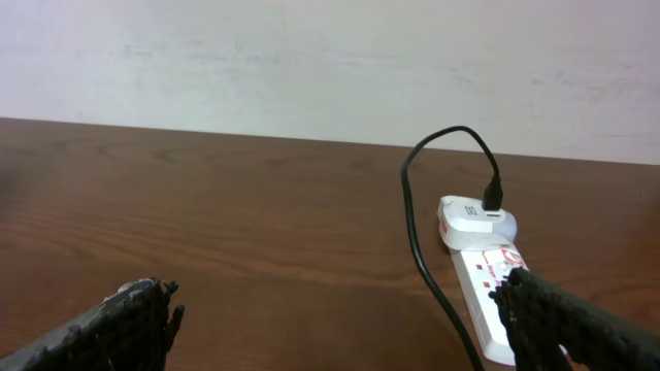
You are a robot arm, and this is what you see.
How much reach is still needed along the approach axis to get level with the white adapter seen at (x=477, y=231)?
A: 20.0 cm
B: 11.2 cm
A
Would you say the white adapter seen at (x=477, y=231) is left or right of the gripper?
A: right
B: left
A
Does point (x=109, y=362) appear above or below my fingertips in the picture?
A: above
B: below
B
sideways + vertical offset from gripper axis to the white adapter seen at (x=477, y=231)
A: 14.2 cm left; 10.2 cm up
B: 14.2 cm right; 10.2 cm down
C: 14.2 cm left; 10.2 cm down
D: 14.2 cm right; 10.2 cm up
B
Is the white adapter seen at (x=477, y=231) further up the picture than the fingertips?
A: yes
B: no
A
